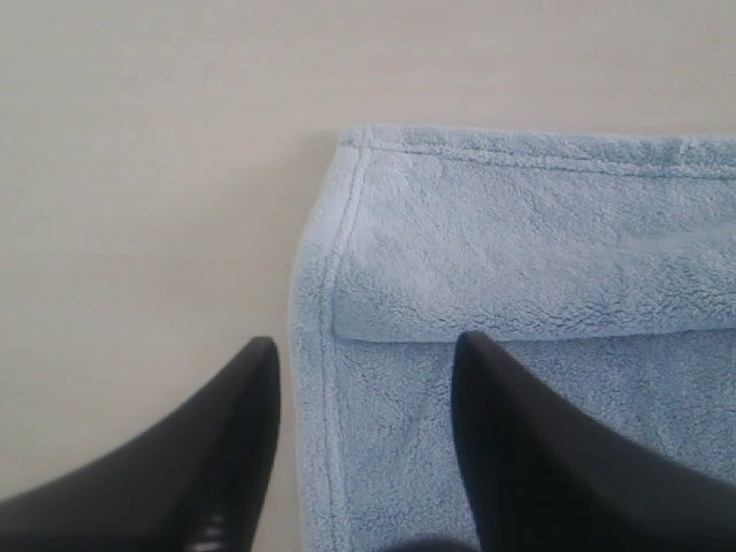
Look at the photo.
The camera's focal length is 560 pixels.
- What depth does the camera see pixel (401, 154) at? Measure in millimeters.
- ~330 mm
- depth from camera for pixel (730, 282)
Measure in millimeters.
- ~261 mm
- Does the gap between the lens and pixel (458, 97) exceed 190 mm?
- Yes
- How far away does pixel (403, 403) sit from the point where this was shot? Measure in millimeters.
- ~273 mm
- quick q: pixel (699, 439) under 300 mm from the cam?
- Yes
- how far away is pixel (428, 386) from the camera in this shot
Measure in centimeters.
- ~27.4 cm
